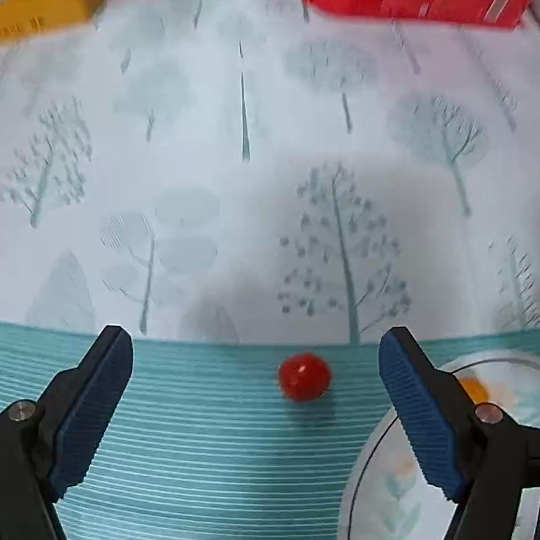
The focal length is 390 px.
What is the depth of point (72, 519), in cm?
16.9
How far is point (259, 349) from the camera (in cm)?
21.9
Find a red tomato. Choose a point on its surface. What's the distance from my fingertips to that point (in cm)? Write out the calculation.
Where the fingertips would meet: pixel (250, 332), depth ≈ 13.1 cm
Red tomato: pixel (304, 375), depth ≈ 19.0 cm
Forward = object depth - fingertip depth = 19.0 - 13.1 = 5.9 cm
Right of the fingertips ≈ 2.8 cm
Down from the fingertips ≈ 4.0 cm
Total distance = √(forward² + right² + down²) = √(5.9² + 2.8² + 4.0²) = 7.7 cm
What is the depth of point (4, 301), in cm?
23.2
